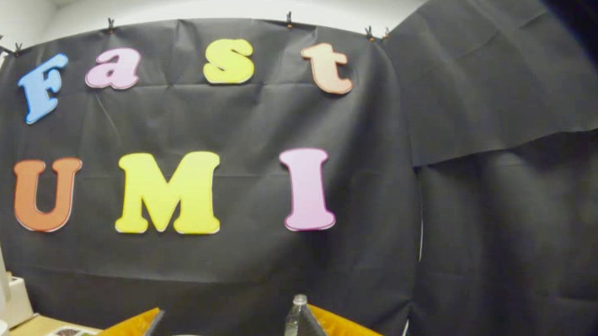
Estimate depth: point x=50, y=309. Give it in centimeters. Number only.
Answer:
50.7
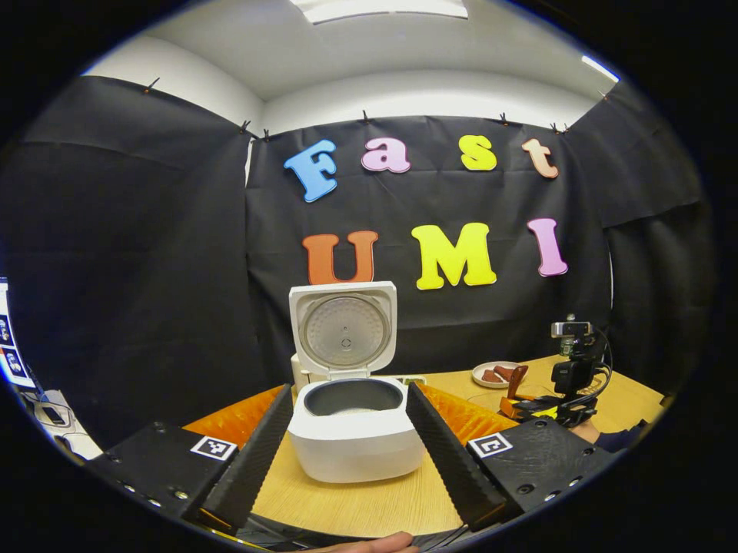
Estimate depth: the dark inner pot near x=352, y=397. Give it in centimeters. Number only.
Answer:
50.0
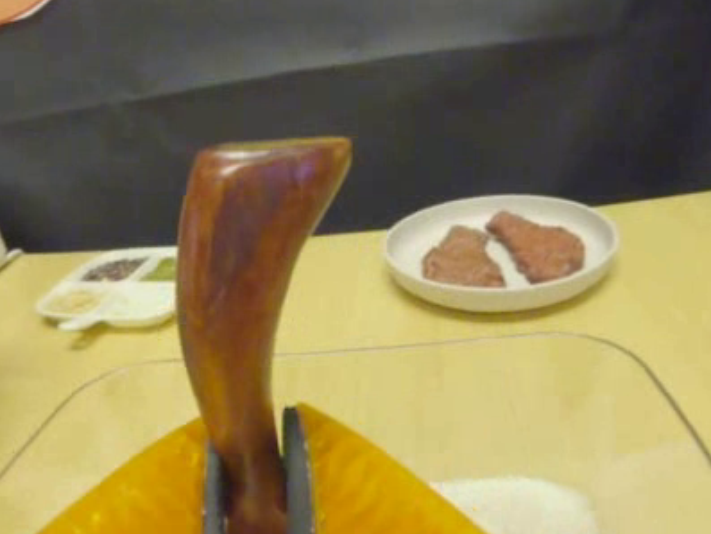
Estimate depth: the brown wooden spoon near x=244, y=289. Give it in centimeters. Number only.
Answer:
9.3
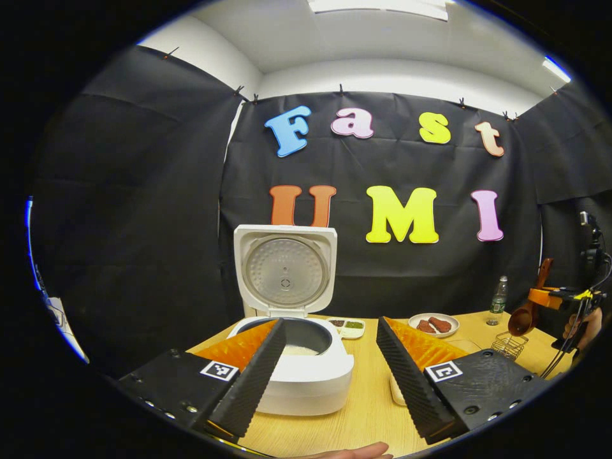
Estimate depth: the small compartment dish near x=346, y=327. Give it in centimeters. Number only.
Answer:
64.8
